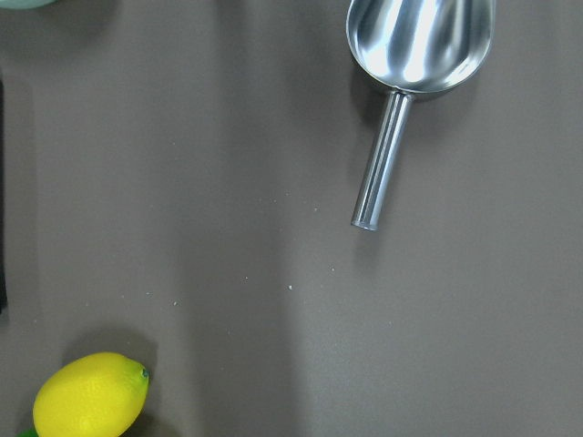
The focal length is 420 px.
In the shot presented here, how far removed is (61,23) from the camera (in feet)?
1.142

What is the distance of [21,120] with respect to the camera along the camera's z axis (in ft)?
1.166

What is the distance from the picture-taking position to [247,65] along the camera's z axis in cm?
33.5

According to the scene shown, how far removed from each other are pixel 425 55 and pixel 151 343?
1.029 feet

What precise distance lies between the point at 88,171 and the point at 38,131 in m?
0.056

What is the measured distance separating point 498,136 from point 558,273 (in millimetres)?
115

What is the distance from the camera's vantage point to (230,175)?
13.42 inches

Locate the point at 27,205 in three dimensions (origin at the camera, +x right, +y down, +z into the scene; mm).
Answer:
(-226, -10, 359)

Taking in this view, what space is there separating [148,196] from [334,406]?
0.754ft

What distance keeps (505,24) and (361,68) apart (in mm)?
125

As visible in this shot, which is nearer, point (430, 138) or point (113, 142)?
point (430, 138)

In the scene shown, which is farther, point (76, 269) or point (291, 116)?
point (76, 269)

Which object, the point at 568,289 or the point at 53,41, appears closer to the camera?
the point at 568,289

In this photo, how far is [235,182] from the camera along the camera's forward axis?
341mm

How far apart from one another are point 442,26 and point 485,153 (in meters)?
0.098

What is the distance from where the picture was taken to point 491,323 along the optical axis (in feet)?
1.074

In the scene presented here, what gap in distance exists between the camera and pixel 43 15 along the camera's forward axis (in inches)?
13.75

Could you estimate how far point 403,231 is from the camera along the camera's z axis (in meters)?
0.330

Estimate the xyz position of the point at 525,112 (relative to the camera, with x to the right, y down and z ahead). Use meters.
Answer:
(0.175, -0.079, 0.317)

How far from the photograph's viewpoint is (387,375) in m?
0.337

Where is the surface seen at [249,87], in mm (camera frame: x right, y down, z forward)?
(-35, -103, 336)
